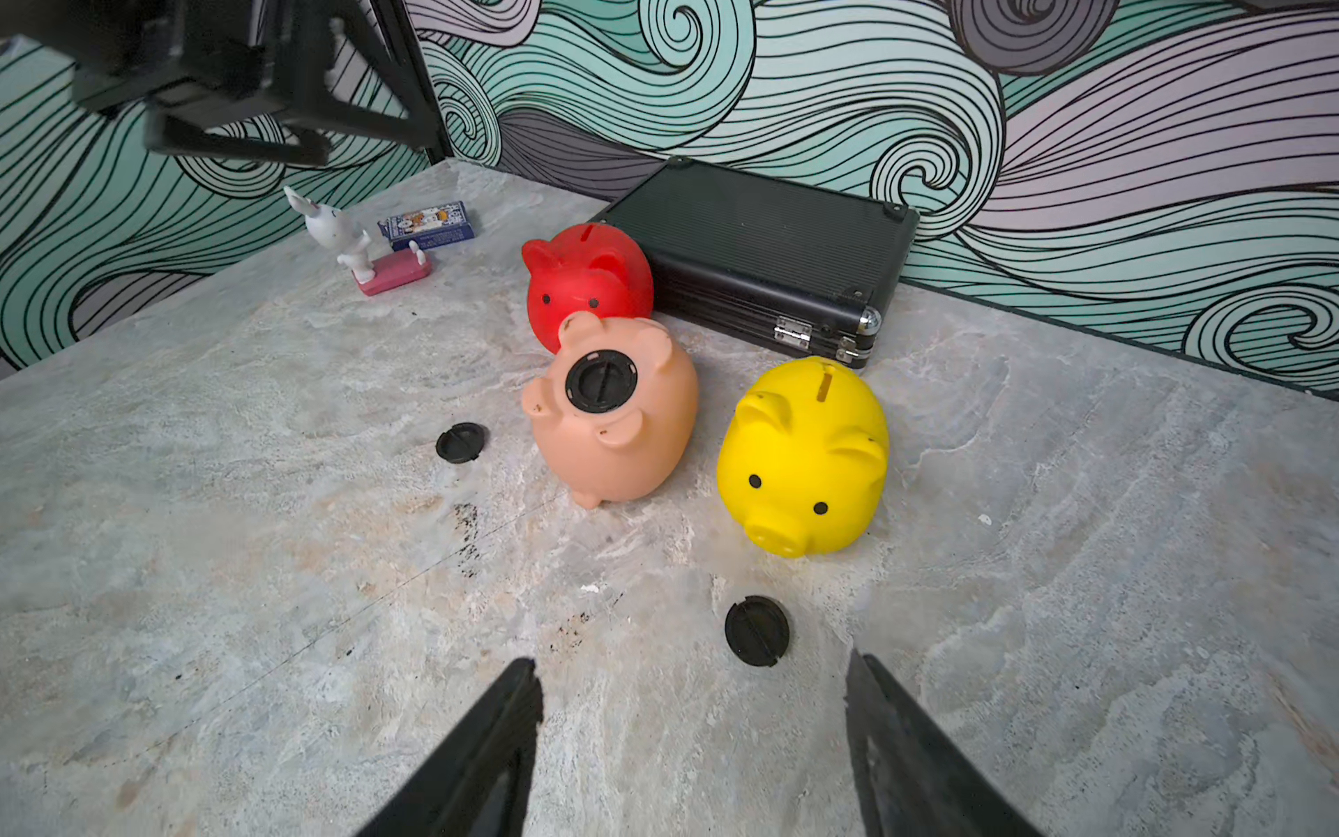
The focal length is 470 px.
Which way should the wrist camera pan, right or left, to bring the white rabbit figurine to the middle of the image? left
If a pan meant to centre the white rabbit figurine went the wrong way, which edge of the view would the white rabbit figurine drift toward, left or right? left
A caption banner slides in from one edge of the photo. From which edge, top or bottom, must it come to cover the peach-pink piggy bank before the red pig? bottom
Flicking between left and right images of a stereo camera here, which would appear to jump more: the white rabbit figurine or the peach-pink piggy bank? the peach-pink piggy bank
